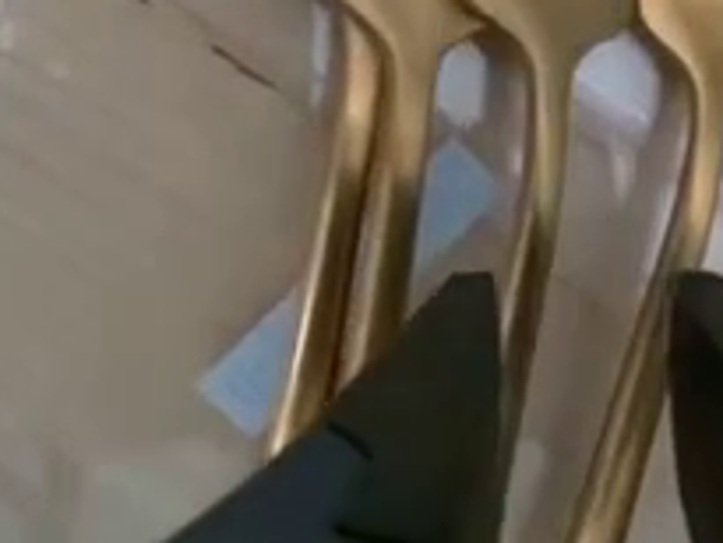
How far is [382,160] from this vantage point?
12.2cm

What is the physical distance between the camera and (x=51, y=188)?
124 millimetres

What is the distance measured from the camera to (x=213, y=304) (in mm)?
129

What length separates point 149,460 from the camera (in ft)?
0.43

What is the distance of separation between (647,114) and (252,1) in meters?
0.05

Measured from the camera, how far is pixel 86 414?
0.425ft

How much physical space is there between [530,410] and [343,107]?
0.133 feet

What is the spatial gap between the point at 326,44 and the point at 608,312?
44 mm

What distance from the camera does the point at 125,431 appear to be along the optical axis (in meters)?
0.13

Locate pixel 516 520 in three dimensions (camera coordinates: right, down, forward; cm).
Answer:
(1.8, 2.8, 13.4)

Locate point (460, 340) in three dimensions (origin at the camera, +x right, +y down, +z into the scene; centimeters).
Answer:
(0.8, 0.5, 8.8)

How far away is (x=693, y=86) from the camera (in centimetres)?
12.6

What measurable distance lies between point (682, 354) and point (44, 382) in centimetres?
6.8

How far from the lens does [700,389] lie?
0.10 meters

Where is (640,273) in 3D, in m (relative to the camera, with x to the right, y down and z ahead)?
(0.033, 0.000, 0.131)

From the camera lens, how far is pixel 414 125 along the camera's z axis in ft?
0.40
